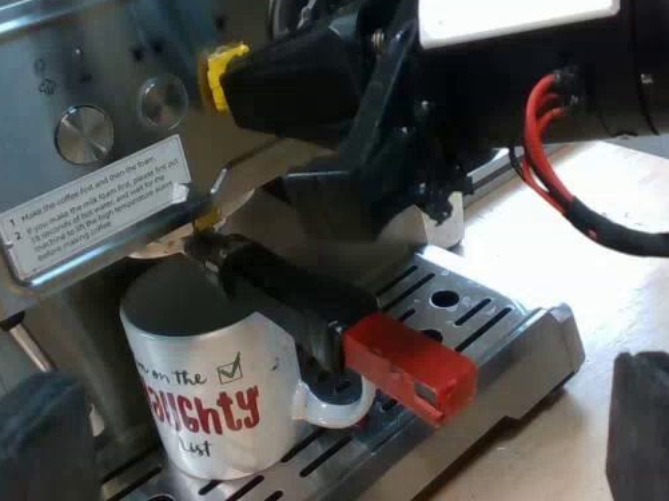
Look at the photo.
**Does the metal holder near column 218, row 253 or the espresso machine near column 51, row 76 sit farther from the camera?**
the metal holder

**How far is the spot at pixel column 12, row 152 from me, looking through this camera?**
24.8 cm

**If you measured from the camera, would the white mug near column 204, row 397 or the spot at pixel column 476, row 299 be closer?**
the white mug near column 204, row 397

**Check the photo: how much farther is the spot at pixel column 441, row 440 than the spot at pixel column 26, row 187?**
19.2 cm

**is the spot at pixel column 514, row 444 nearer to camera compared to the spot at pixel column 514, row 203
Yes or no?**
yes

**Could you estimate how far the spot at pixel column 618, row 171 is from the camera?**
75.3 cm

